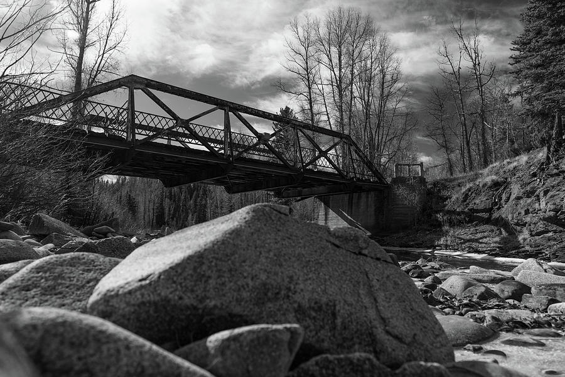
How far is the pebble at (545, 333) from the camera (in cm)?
365.0
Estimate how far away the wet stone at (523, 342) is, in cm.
336.9
